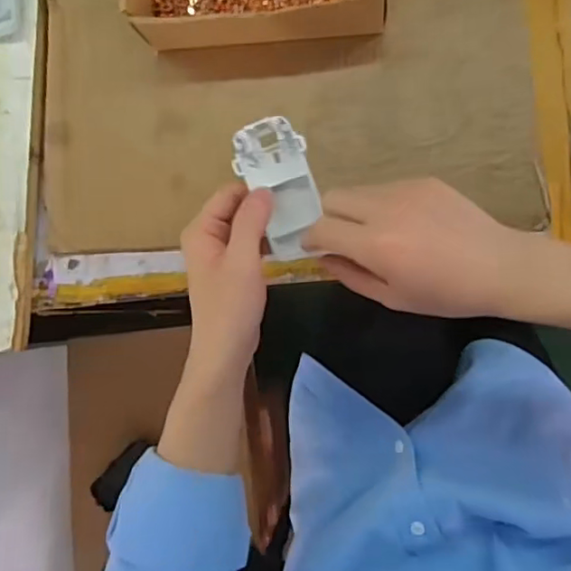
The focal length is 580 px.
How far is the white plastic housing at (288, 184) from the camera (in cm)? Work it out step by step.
Edge pixels: (246, 125), (306, 257)
Physical size: about 9.8 cm
Size in pixels = sqrt((306 - 246)^2 + (257 - 125)^2) = 145 px
Depth = focal length * physical size / size in pixels = 580 * 9.8 / 145 = 39.2 cm
